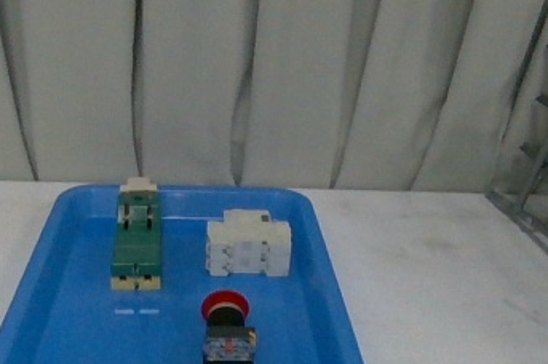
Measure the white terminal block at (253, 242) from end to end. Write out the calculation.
Actual span ≈ 7.5 cm
Edges: (206, 242), (289, 242)
Span in the image = 289 − 206 = 83 px
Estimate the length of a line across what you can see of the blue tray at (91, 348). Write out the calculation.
Actual span ≈ 26.0 cm
Edges: (11, 300), (345, 304)
Span in the image = √((345 − 11)² + (304 − 300)²) = 334 px
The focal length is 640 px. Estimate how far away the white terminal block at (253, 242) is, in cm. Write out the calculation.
Distance from the camera = focal length × actual span / span in the image = 640 × 7.5 / 83 = 57.8 cm
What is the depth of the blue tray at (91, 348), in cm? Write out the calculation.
Distance from the camera = focal length × actual span / span in the image = 640 × 26.0 / 334 = 49.8 cm
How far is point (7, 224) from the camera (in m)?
0.66
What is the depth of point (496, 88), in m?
0.66
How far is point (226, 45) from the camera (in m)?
0.63
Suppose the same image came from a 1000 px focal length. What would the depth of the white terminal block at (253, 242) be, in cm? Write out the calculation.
Distance from the camera = focal length × actual span / span in the image = 1000 × 7.5 / 83 = 90.4 cm
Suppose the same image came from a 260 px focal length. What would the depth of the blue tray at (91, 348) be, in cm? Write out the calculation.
Distance from the camera = focal length × actual span / span in the image = 260 × 26.0 / 334 = 20.2 cm
